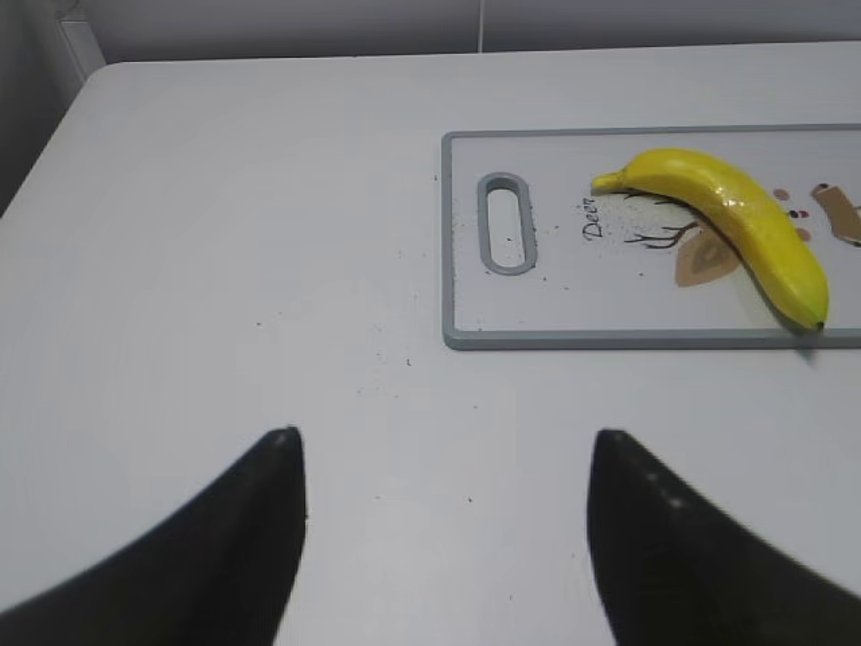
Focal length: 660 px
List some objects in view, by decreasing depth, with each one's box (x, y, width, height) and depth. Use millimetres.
- gray cutting board: [443, 125, 418, 225], 461 mm
- yellow banana: [592, 148, 237, 182], 414 mm

